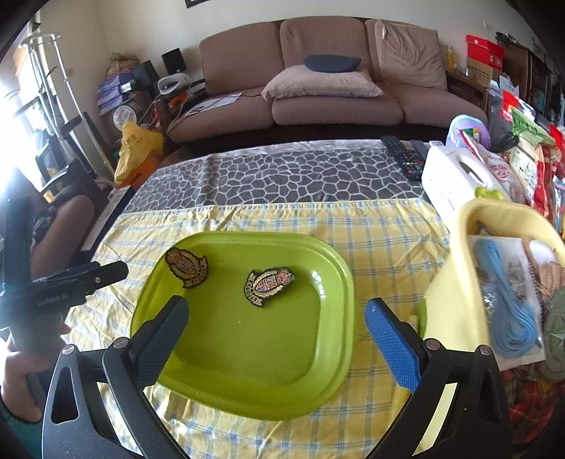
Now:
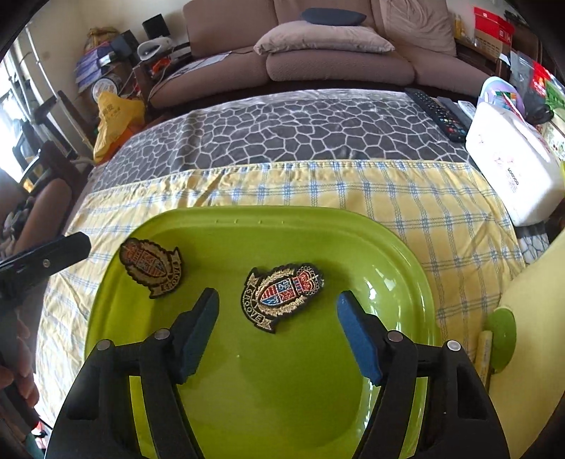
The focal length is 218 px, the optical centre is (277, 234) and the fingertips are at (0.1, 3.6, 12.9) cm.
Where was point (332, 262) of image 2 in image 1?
[299, 266]
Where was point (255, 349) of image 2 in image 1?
[250, 317]
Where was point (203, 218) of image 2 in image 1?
[223, 238]
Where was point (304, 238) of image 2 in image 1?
[285, 252]
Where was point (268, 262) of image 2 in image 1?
[261, 266]
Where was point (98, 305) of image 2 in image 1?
[144, 292]
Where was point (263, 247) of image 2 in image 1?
[259, 257]
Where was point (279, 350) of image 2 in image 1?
[265, 317]
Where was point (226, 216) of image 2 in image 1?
[237, 237]
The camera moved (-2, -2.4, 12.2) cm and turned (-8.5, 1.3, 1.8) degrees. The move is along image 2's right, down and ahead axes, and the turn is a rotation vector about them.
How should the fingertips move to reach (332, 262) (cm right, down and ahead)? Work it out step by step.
In image 1: (299, 266)
Lens distortion: small
Without the rotation = (299, 266) rotated by (8.5, -1.3, -1.8) degrees = (294, 233)
Disparity in x = 294 - 332 = -38 px
Pixels from centre = 294 - 277 = 17 px
Depth = (focal length * move right - pixels from centre * move ahead) / disparity = (218 * (-2) - 17 * 12.2) / (-38) = (-436 - 207.4) / (-38) = -643.4 / (-38) = 16.9 cm
Right of the camera = (x - centre x) * depth / focal length = (332 - 277) * 16.9 / 218 = 4.3 cm
Down from the camera = (y - centre y) * depth / focal length = (262 - 234) * 16.9 / 218 = 2.2 cm
From the fingertips = (right, down, depth) - fingertips = (4.3, 2.2, 16.9) - (0.1, 3.6, 12.9) = (4.2, -1.4, 4.0) cm
Is that point where the fingertips would close? no
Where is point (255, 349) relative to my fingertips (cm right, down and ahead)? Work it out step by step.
In image 1: (250, 317)
Lens distortion: too large to triangulate
Estimated depth ~ 15.7 cm
Right of the camera ~ -1.8 cm
Down from the camera ~ 9.2 cm
From the fingertips = (right, down, depth) - fingertips = (-1.8, 9.2, 15.7) - (0.1, 3.6, 12.9) = (-1.9, 5.6, 2.8) cm
Is that point where the fingertips would close? no
